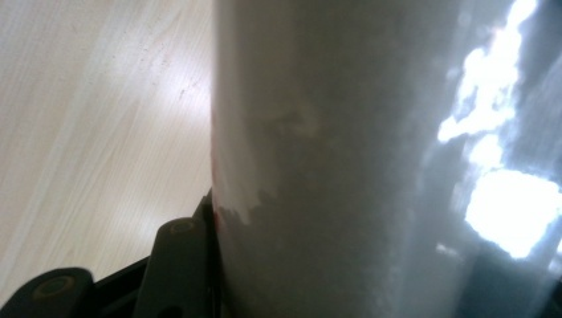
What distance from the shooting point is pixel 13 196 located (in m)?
0.19

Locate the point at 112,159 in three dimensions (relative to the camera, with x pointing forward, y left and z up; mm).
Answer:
(262, 154, -1)

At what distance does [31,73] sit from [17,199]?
0.09m

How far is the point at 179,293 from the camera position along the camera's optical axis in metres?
0.05

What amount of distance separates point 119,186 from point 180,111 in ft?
0.36

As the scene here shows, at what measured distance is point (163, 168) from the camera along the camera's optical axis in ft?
1.21

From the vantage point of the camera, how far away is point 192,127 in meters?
0.40

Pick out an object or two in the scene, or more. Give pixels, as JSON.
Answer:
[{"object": "bag", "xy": [345, 159]}]

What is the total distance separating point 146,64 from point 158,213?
23.3 centimetres

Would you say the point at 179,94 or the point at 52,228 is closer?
the point at 52,228

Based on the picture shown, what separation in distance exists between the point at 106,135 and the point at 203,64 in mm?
150

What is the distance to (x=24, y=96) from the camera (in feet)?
0.54

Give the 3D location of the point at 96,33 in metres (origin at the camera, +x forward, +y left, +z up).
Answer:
(0.190, 0.123, 0.083)

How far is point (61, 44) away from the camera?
172mm

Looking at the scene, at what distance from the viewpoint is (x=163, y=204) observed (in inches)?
16.18

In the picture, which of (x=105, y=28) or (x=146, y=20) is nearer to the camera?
(x=105, y=28)

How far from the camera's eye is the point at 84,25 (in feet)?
0.59

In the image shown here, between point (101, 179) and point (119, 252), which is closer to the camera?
point (101, 179)
